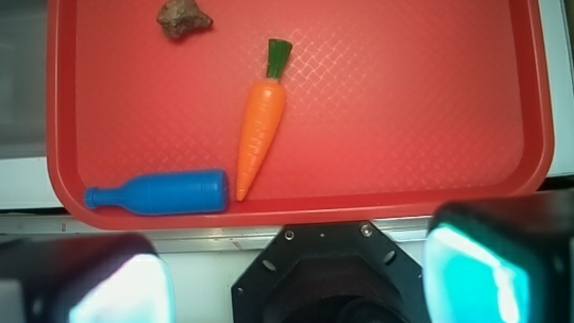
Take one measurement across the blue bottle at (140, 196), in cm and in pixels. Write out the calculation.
Real size ≈ 11.2 cm
Edges: (85, 201), (228, 190)
Apparent size = √((228 - 85)² + (201 - 190)²) = 143 px
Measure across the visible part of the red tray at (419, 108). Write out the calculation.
Real size ≈ 41.6 cm
Edges: (48, 53), (541, 38)
Apparent size = √((541 - 48)² + (53 - 38)²) = 493 px
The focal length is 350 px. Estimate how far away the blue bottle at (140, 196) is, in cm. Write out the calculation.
Depth = focal length × real size / apparent size = 350 × 11.2 / 143 = 27.4 cm
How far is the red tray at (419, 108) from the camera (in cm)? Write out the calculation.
Depth = focal length × real size / apparent size = 350 × 41.6 / 493 = 29.5 cm
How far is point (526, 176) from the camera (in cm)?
28.2
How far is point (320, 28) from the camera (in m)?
0.304
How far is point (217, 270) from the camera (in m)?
0.278
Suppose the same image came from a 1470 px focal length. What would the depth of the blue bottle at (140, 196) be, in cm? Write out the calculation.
Depth = focal length × real size / apparent size = 1470 × 11.2 / 143 = 115.1 cm
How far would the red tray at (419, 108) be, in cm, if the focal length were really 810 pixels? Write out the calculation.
Depth = focal length × real size / apparent size = 810 × 41.6 / 493 = 68.3 cm
